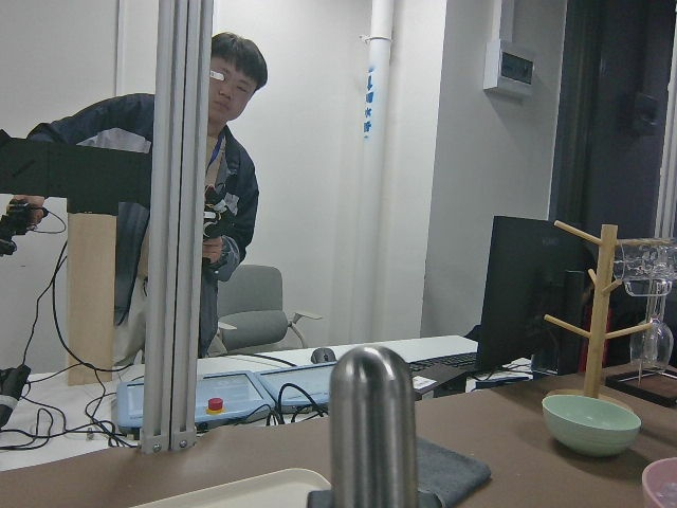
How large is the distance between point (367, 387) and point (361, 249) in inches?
105.57

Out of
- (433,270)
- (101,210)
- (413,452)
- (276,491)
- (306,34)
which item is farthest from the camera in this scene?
(306,34)

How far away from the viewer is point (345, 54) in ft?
9.56

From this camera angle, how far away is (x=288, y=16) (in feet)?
8.91

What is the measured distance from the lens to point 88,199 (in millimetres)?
1122

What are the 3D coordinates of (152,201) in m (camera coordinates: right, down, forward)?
(-0.230, -0.068, 0.609)

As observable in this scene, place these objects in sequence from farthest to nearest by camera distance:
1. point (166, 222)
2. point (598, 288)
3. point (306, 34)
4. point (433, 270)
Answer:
point (306, 34), point (433, 270), point (598, 288), point (166, 222)

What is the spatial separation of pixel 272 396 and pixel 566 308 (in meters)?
0.70

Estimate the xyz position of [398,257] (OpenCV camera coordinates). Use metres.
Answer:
(0.323, 0.005, 2.690)

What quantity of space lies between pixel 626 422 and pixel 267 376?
2.505 feet

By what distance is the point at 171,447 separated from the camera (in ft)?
2.10

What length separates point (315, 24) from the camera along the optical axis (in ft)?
9.18

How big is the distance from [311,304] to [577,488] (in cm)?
242.3

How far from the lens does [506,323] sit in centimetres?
105.1

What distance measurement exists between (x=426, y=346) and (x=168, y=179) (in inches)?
48.78

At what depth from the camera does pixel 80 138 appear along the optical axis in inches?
58.03

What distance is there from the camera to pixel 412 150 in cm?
260.9

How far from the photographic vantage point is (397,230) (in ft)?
8.87

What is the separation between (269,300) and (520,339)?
1799 mm

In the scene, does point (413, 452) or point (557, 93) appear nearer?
point (413, 452)

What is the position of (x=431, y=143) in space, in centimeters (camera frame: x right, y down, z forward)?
(46.6, -57.5, 249.5)

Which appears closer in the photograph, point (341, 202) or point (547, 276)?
point (547, 276)

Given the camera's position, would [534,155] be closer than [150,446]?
No
